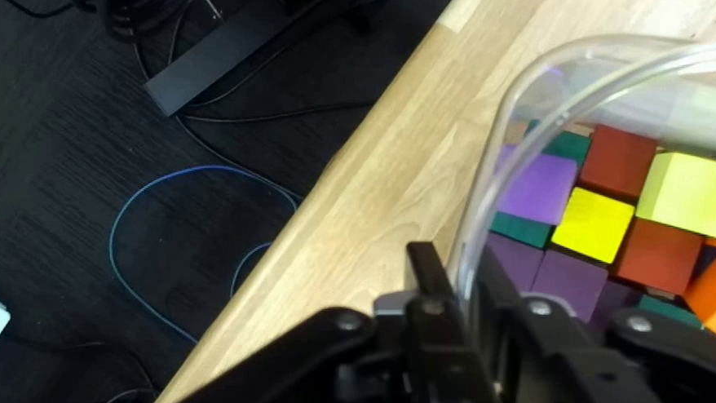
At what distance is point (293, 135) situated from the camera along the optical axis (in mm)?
1080

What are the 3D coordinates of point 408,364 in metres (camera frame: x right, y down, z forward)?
(0.010, 0.031, 0.113)

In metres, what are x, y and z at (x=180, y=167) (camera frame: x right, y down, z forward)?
(-0.325, -0.062, 1.091)

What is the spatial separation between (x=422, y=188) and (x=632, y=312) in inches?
8.40

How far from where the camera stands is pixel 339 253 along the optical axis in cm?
34.0

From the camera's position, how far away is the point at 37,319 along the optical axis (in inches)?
44.49

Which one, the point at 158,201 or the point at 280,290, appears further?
the point at 158,201

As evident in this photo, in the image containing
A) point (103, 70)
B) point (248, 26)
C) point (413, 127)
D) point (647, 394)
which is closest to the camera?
point (647, 394)

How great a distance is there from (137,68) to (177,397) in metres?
0.859

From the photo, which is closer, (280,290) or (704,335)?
(704,335)

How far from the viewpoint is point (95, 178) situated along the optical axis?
1096 mm

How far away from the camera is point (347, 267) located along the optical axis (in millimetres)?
341

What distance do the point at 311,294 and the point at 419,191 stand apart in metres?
0.087

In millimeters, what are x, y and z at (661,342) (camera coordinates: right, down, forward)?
(58, 27, 115)

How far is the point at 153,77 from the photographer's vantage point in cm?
98.6

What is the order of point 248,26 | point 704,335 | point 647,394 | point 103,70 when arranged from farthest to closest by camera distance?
point 103,70 > point 248,26 > point 704,335 > point 647,394

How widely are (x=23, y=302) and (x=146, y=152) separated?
37.9 cm

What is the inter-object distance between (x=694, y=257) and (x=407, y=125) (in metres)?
0.158

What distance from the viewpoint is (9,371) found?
114.3cm

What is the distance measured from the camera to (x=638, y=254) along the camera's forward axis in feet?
0.740

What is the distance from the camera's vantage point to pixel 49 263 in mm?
1117

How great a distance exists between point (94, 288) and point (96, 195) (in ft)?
0.587

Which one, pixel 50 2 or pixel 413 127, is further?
pixel 50 2
